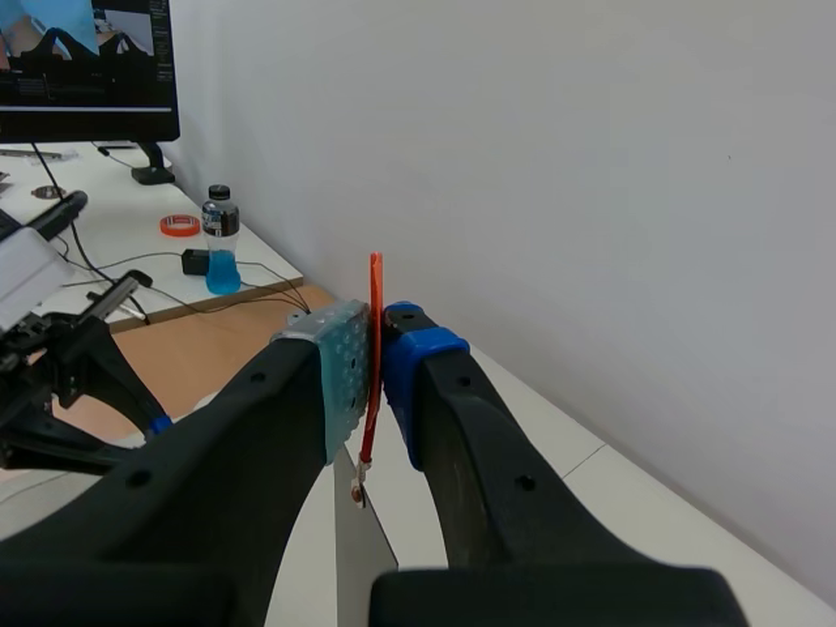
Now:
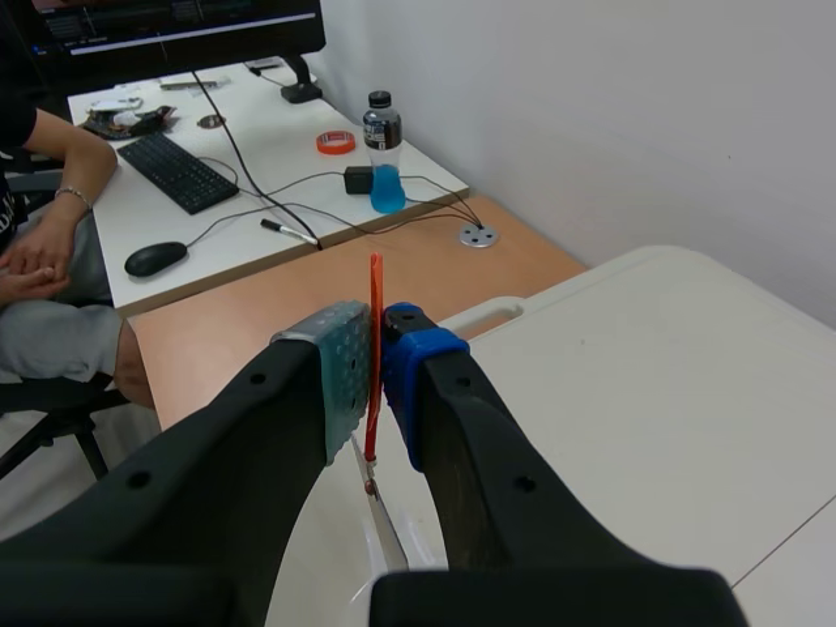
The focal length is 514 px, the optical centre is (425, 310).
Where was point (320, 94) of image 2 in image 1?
[172, 179]
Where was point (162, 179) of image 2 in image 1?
out of view
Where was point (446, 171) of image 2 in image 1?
[283, 260]
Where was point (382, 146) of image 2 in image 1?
[218, 234]
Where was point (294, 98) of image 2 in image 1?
[144, 180]
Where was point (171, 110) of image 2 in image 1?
[3, 176]
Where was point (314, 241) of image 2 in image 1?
[141, 316]
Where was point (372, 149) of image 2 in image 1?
[210, 235]
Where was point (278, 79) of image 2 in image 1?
[128, 160]
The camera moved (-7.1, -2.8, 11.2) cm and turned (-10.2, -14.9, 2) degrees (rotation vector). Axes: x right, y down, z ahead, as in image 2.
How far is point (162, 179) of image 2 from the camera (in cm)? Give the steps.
Match in image 1: out of view, so can't triangulate
Estimated depth ~ 108.5 cm
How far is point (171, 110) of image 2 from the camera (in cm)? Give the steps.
Match in image 1: (3, 176)
Lens distortion: small
Without the rotation = (3, 176) rotated by (10.2, 14.9, -2) degrees = (170, 114)
Parallax in y = 114 - 110 = 4 px, too small to triangulate
Estimated depth ~ 137.0 cm
